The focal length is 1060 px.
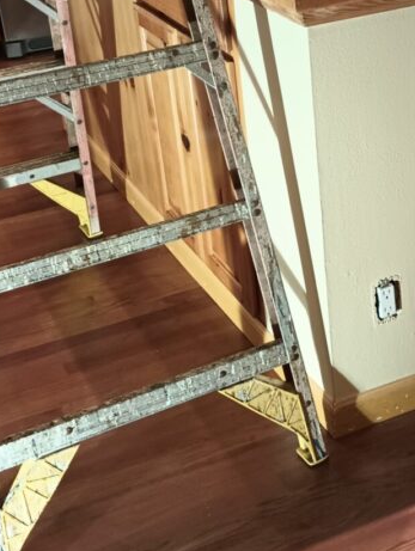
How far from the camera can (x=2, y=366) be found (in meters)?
2.42

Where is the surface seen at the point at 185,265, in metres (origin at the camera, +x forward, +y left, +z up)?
(2.70, 0.05, 0.03)

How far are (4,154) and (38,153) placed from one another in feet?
0.40

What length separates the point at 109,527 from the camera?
190 centimetres

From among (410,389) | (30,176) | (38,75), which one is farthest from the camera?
(30,176)

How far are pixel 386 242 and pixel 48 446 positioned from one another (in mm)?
691

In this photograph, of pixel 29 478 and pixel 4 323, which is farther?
pixel 4 323

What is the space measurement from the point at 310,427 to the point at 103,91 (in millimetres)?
1460

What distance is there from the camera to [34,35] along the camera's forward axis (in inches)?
178

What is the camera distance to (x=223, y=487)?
1955 millimetres

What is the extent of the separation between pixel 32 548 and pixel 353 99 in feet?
3.11

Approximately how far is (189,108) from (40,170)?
1.37 ft

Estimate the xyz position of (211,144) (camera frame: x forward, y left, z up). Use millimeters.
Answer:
(2276, -8, 283)

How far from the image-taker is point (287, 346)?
1862 millimetres

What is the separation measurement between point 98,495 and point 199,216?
22.2 inches

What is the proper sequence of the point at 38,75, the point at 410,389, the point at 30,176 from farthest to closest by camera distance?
the point at 30,176 → the point at 410,389 → the point at 38,75

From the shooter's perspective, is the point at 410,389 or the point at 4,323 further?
the point at 4,323

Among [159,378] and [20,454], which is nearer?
[20,454]

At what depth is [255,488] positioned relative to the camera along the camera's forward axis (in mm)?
1939

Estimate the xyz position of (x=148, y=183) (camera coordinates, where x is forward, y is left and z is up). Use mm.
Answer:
(2853, 155, 247)

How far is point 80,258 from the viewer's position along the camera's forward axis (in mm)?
1728

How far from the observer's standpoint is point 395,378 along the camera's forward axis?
6.71ft

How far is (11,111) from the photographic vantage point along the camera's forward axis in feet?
12.8
